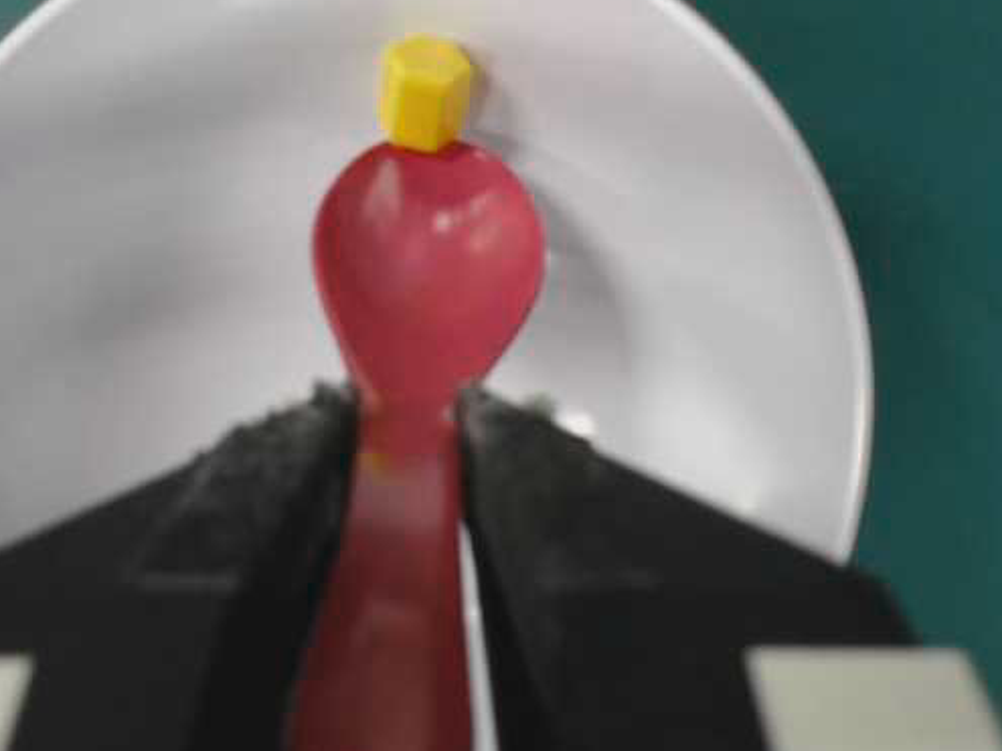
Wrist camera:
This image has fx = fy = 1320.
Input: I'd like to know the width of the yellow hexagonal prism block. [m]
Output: 0.014m
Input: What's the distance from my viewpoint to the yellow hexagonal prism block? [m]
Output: 0.207m
